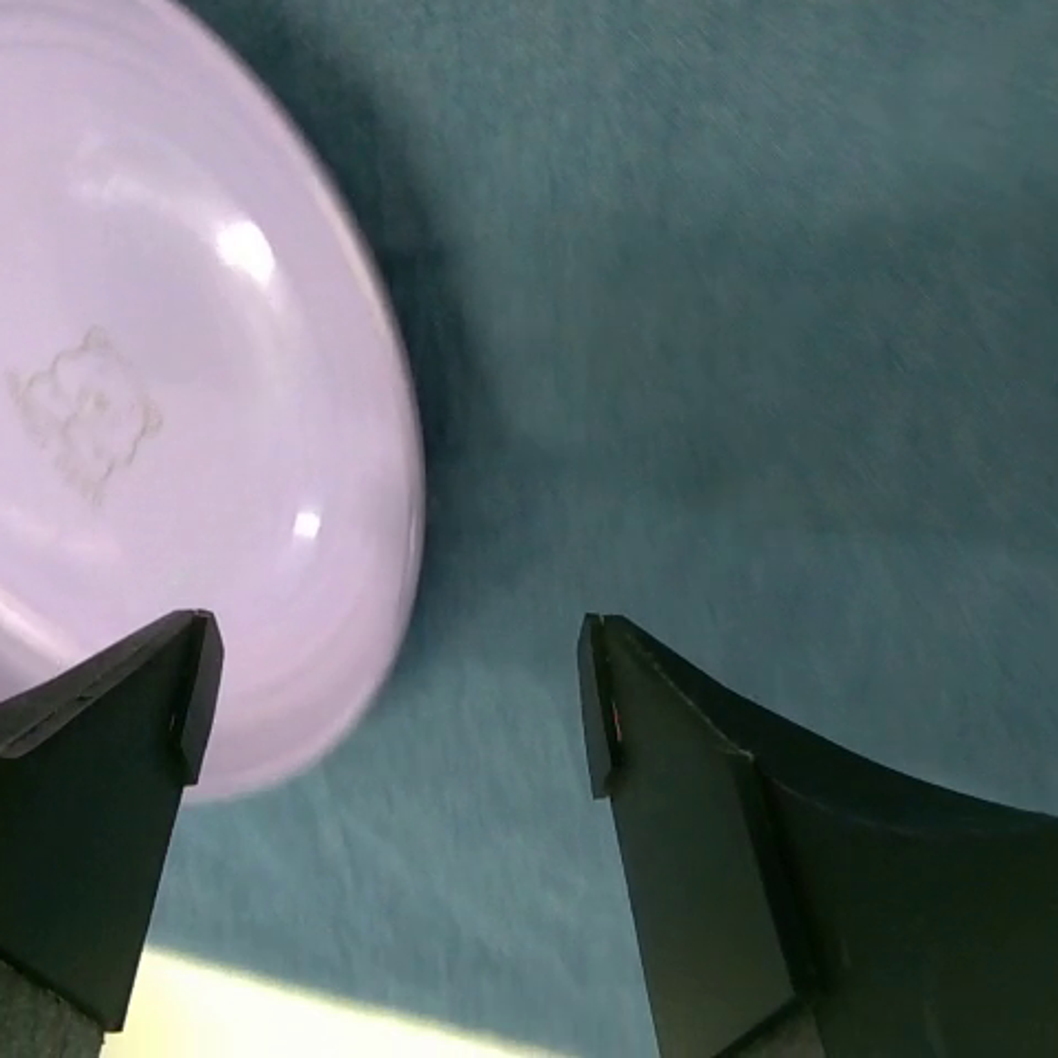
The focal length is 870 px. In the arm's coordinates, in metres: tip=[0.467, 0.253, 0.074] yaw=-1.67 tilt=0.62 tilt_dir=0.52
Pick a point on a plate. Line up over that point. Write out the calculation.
Plate: pixel (60, 358)
Spot straight below the gripper: (484, 541)
Gap right in the image ≈ -0.106 m
Gap up in the image ≈ 0.034 m
Image right, in the arm's axes = (cos(yaw), sin(yaw)) = (cos(-1.67), sin(-1.67)) = (-0.099, -0.995)
Image up, in the arm's axes = (-sin(yaw), cos(yaw)) = (0.995, -0.099)
Move = gap right * image right + gap up * image up = -0.106 * (-0.099, -0.995) + 0.034 * (0.995, -0.099) = (0.044, 0.102) m
Target = tip + move = (0.467, 0.253) + (0.044, 0.102) = (0.511, 0.355) m
Length of the move = sqrt(0.044^2 + 0.102^2) = 0.111 m
Lined up already (within 0.02 m)? 0.111 >= 0.02, so no
